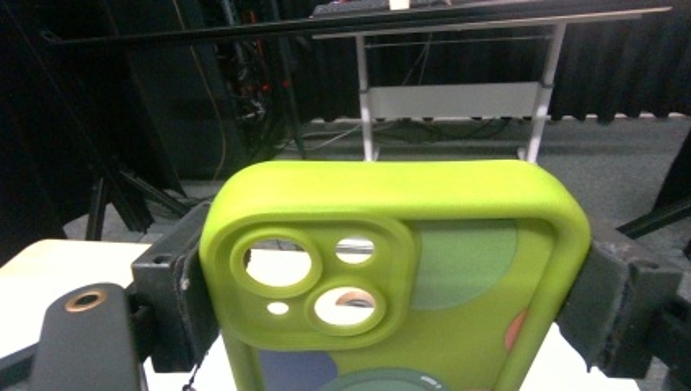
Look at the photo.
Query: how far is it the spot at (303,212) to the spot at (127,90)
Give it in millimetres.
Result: 1459 millimetres or so.
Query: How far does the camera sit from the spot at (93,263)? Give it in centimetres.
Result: 51.2 centimetres, roughly.
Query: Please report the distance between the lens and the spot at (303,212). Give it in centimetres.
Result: Around 6.5 centimetres.
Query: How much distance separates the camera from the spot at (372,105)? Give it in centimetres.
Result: About 168.0 centimetres.
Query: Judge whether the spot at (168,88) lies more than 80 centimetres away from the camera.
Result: yes
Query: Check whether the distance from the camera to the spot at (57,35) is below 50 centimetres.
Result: no
